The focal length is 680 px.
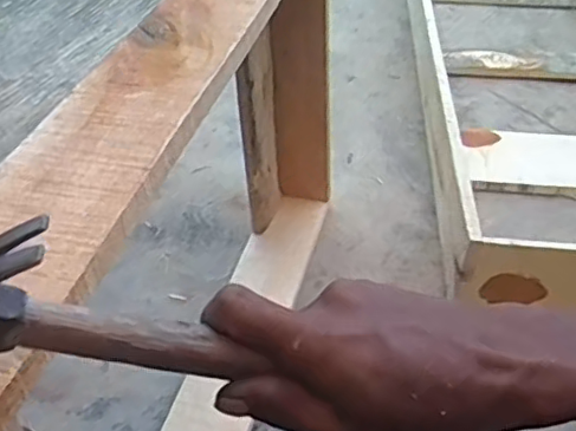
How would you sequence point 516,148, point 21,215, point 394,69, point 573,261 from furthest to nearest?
1. point 394,69
2. point 516,148
3. point 573,261
4. point 21,215

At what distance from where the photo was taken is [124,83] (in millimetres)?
503

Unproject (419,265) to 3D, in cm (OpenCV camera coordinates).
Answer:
(19.7, 7.3, 102.4)

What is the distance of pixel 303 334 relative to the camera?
304 millimetres

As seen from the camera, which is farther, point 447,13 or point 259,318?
point 447,13

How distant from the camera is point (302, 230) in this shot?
1068mm

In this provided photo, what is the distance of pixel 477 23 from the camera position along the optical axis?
61.49 inches

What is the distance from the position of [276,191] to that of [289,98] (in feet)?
0.516

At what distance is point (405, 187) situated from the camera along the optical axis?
1172mm

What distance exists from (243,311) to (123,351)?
0.178 ft

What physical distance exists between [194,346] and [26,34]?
135.9 cm

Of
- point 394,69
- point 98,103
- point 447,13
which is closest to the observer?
point 98,103

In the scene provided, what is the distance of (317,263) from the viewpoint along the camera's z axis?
3.377 ft

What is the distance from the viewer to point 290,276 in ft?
3.269

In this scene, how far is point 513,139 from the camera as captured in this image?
1185mm

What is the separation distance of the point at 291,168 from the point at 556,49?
0.722 metres

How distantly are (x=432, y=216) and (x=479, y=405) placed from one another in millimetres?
820

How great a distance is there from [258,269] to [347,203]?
0.205 meters

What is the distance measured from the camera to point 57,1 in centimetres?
159.2

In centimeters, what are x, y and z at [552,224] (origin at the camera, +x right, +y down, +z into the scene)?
(42.4, 1.4, 108.3)

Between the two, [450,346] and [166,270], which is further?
[166,270]

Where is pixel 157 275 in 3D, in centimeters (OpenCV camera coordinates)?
(-19.1, 8.7, 101.4)

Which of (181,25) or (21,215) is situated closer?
(21,215)
